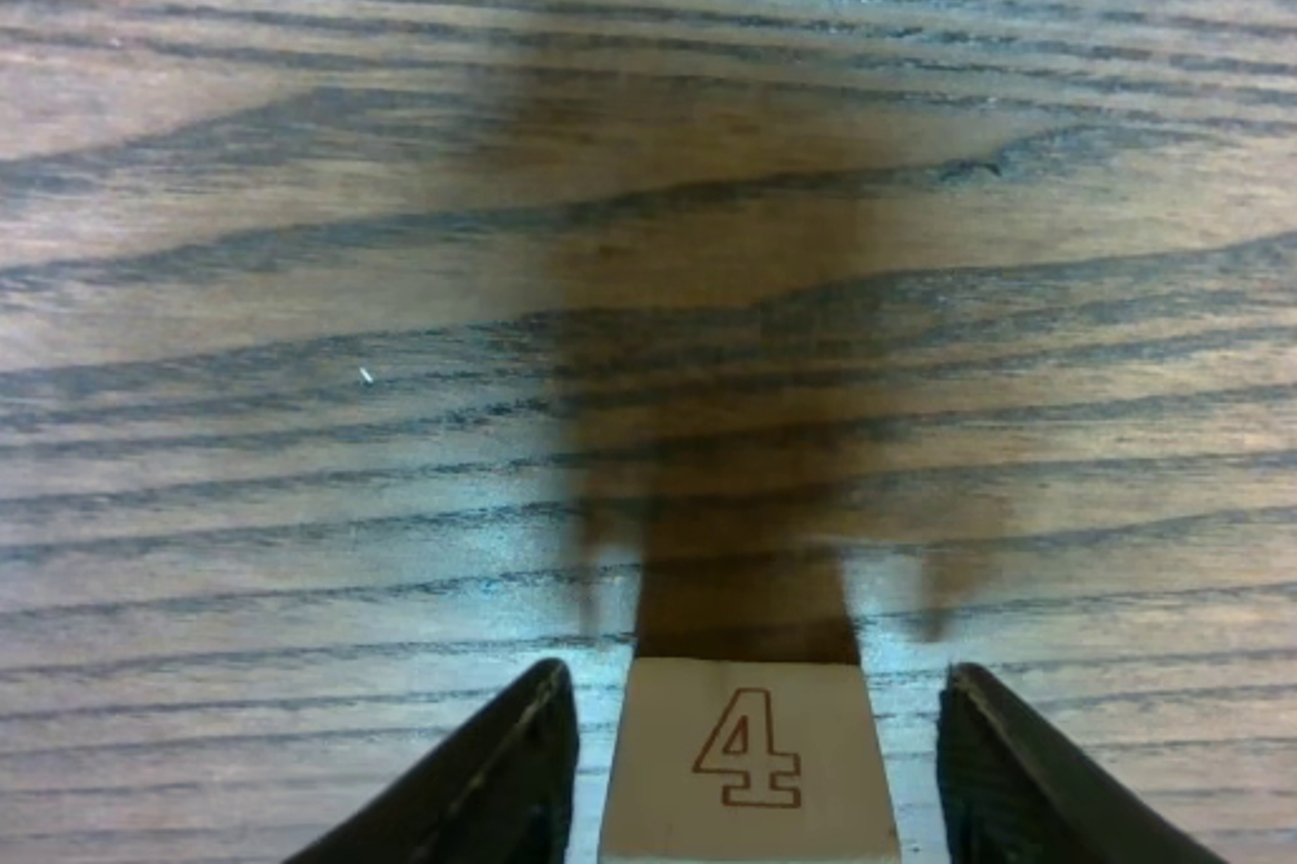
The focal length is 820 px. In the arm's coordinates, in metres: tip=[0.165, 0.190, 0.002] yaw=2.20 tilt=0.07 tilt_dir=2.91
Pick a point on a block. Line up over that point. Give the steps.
Block: at (746, 777)
Going straight down, the gripper lands at: (751, 707)
Error right in the picture ≈ -0.001 m
Error up in the picture ≈ -0.002 m
Picture right, in the arm's axes = (cos(yaw), sin(yaw)) = (cos(2.20), sin(2.20)) = (-0.589, 0.808)
Picture up, in the arm's axes = (-sin(yaw), cos(yaw)) = (-0.808, -0.589)
Move = error right × picture right + error up × picture up = -0.001 × (-0.589, 0.808) + (-0.002) × (-0.808, -0.589) = (0.002, 0.000) m
Target = tip + move = (0.165, 0.190) + (0.002, 0.000) = (0.167, 0.190) m
Distance to move = √(0.002² + 0.000²) = 0.002 m
Lined up already (within 0.02 m)? 0.002 < 0.02, so yes
